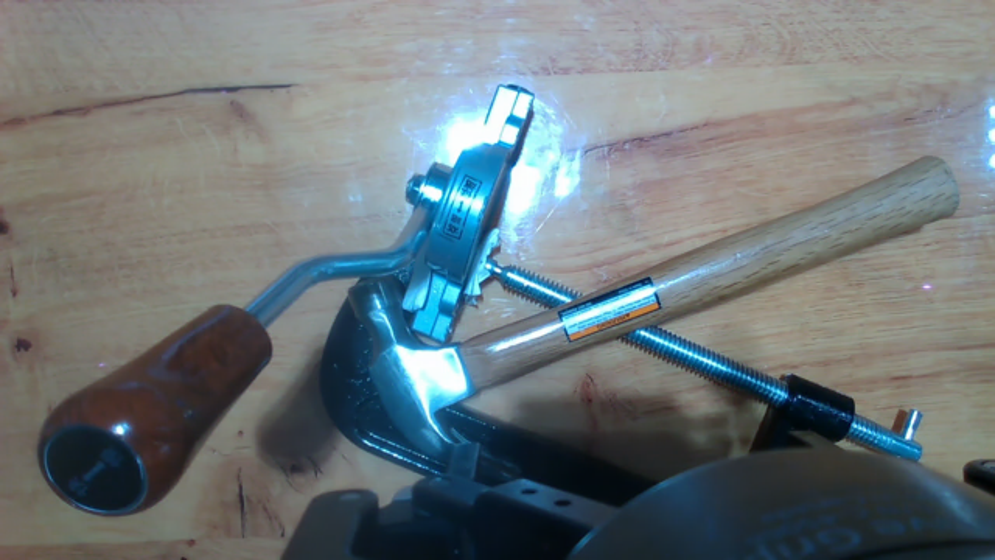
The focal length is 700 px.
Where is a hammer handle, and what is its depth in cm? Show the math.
Pixel: (890, 207)
Edge pixels: (469, 373), (953, 180)
Size in pixels = √((953 − 469)² + (373 − 180)²) = 521 px
Actual size ≈ 28.2 cm
Depth = focal length × actual size / size in pixels = 700 × 28.2 / 521 = 37.9 cm
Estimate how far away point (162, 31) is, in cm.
42.4
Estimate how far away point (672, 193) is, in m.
0.426
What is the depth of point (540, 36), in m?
0.424
